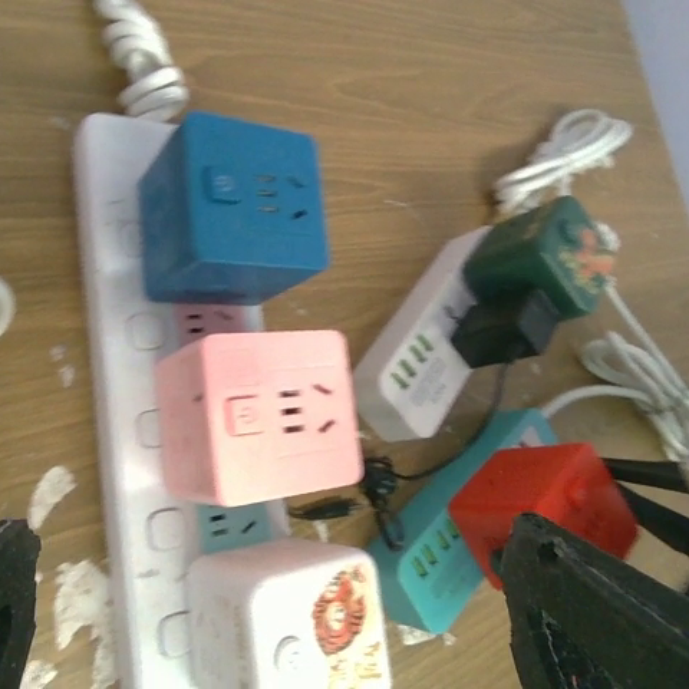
Operator: A scanner reads this picture one horizontal line at a time, beginning with the top line. Which of the green cube at (549, 250) or the pink cube at (256, 405) does it reach first?
Robot: the green cube
Operator: In a camera frame with z pointing forward, is the z-offset from the green cube at (549, 250) to the blue cube at (230, 193) positive or negative?
Robot: negative
Operator: Tapping the pink cube at (256, 405) on its right side as the camera sees it: will that move the pink cube at (256, 405) away from the green cube at (549, 250)?
Robot: yes
Operator: To drag a cursor across this photo from the pink cube at (256, 405) to the green cube at (549, 250), which way would you move the mouse, left or right?
Robot: right
Operator: Would the blue cube at (230, 193) be cut away before the middle if you cropped the photo bit by bit from its right side?
Robot: no
